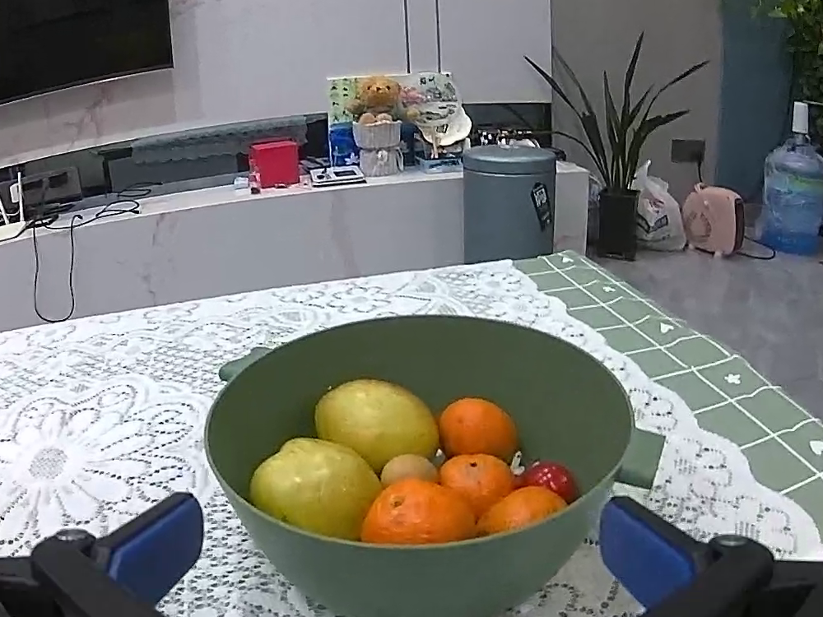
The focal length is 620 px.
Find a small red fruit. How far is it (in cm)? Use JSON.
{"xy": [542, 473], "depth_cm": 30.2}
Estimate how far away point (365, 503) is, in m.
0.271
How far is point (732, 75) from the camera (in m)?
2.017
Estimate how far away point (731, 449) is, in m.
0.363
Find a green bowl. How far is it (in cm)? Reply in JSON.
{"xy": [569, 410], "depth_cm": 32.4}
